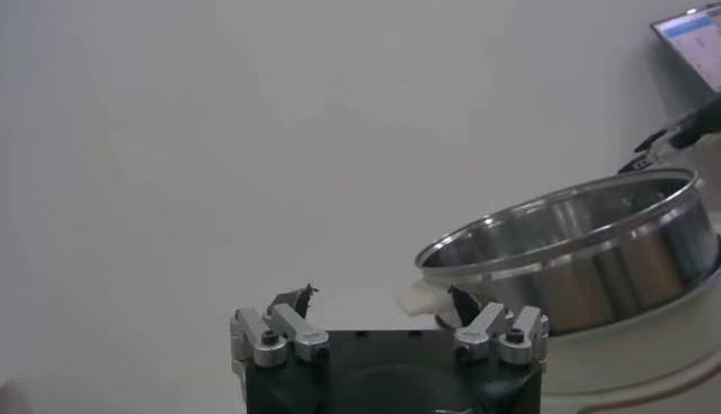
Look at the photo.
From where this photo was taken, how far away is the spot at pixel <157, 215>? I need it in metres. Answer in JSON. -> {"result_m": 0.641}
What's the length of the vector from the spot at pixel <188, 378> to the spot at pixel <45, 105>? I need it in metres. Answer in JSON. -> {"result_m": 0.520}
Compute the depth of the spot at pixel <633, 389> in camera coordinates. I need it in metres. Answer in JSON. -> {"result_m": 0.292}
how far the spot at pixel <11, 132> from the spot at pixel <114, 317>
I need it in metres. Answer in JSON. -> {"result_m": 0.345}
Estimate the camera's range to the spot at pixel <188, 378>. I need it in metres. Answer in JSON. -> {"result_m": 0.646}
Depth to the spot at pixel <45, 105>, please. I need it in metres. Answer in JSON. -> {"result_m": 0.607}
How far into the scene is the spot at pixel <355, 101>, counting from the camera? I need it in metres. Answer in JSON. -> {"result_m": 0.730}
